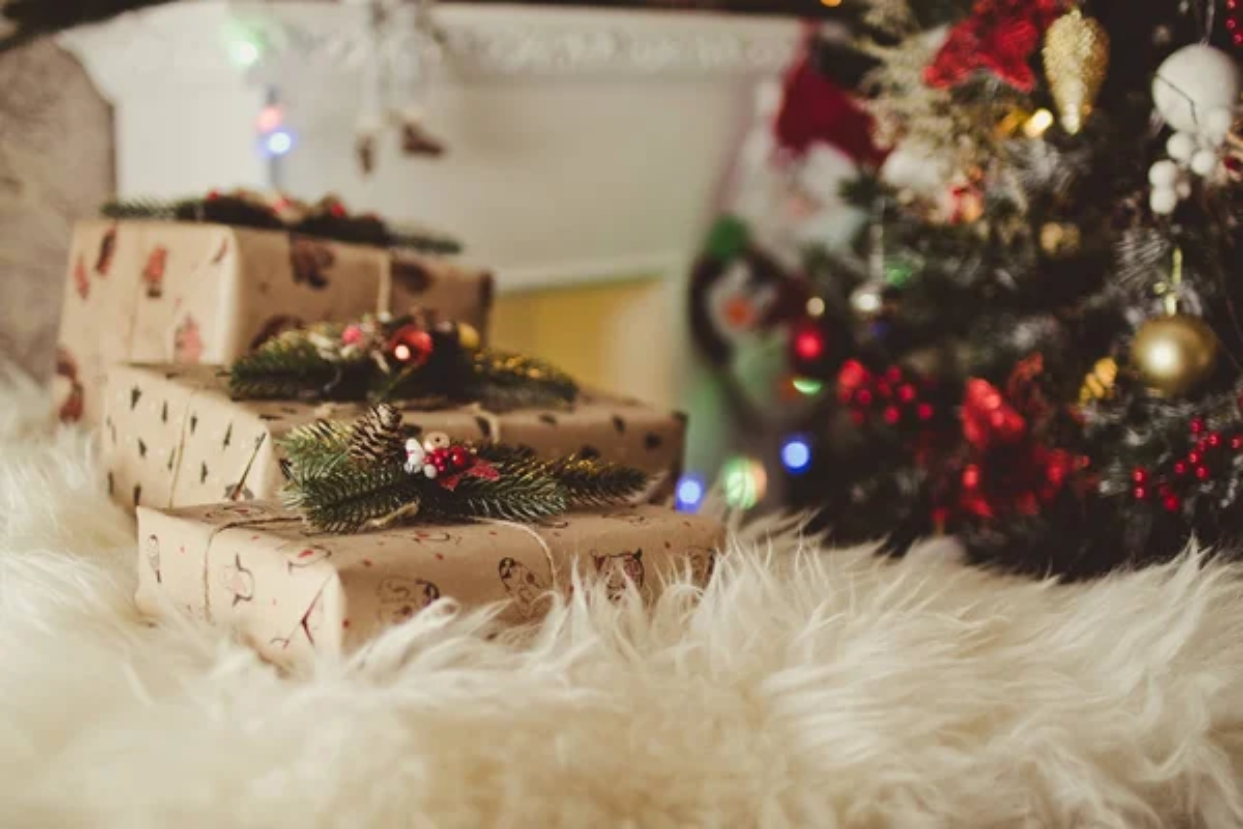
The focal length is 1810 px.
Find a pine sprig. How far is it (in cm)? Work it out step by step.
Position in the image: (402, 490)
Edges: (286, 473), (639, 490)
Apparent size = sqrt((639 - 286)**2 + (490 - 473)**2) = 353 px
Actual size ~ 20.8 cm
Distance = focal length * actual size / apparent size = 1810 * 20.8 / 353 = 106.7 cm
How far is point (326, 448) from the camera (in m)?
1.074
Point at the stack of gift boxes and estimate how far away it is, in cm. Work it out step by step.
Position in the image: (239, 456)
Edges: (65, 313), (705, 575)
Apparent size = sqrt((705 - 65)**2 + (575 - 313)**2) = 692 px
Actual size ~ 46.4 cm
Distance = focal length * actual size / apparent size = 1810 * 46.4 / 692 = 121.4 cm
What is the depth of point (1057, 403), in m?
1.420
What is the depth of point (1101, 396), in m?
1.364
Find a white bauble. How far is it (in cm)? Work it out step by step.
Position in the image: (1196, 86)
Edges: (1161, 112), (1231, 59)
Apparent size = sqrt((1231 - 1161)**2 + (112 - 59)**2) = 88 px
Actual size ~ 6.0 cm
Distance = focal length * actual size / apparent size = 1810 * 6.0 / 88 = 123.4 cm
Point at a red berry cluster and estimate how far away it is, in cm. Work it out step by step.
Position in the image: (1188, 467)
Edges: (1138, 500), (1241, 436)
Apparent size = sqrt((1241 - 1138)**2 + (500 - 436)**2) = 121 px
Actual size ~ 8.5 cm
Distance = focal length * actual size / apparent size = 1810 * 8.5 / 121 = 127.1 cm
